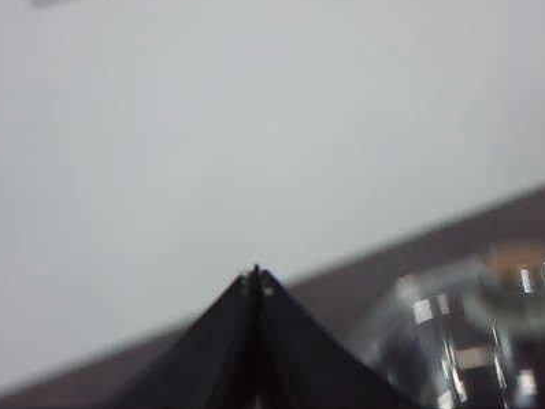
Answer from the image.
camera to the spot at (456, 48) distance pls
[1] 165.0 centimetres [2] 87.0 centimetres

2

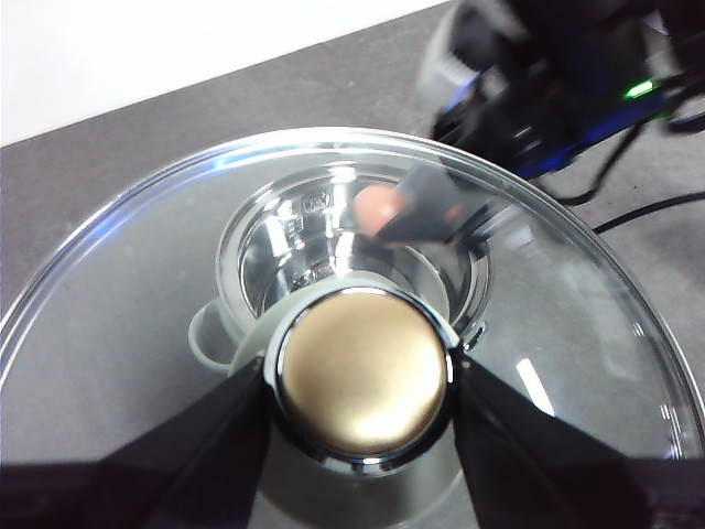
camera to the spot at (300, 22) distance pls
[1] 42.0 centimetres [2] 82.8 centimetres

2

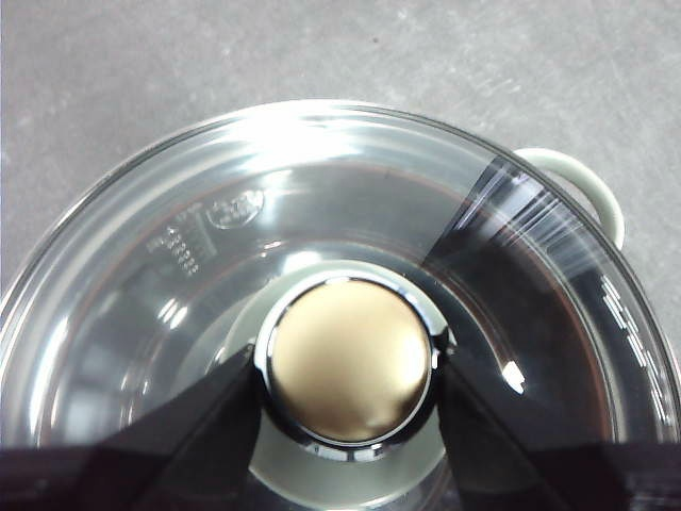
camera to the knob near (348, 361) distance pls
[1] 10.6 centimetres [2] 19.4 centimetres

1

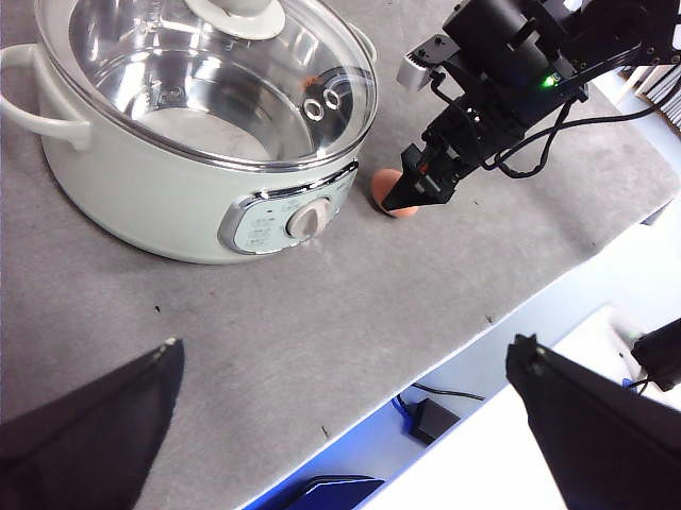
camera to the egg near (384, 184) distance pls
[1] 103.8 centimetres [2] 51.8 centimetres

2

